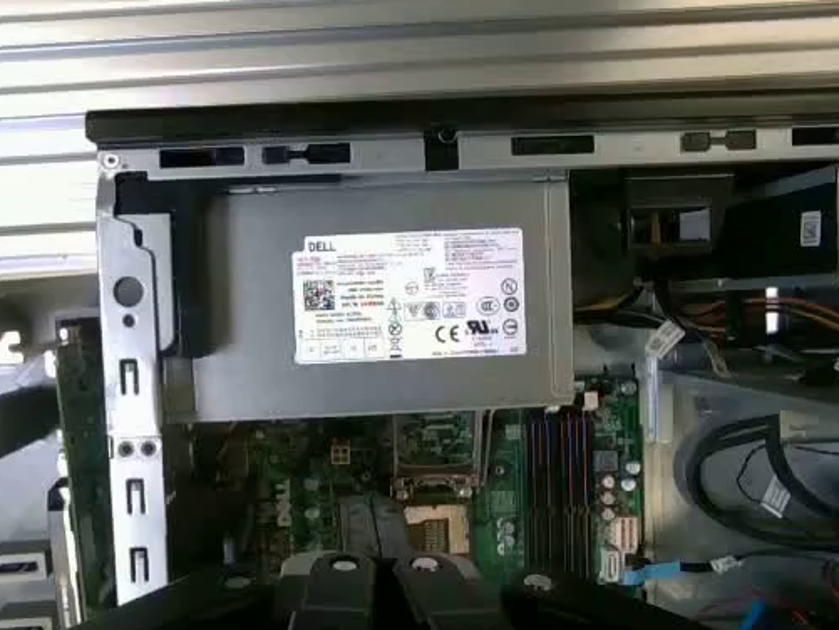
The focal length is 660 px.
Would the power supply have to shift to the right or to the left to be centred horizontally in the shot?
Right.
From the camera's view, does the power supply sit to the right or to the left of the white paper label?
Left.
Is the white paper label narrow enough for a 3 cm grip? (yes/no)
No.
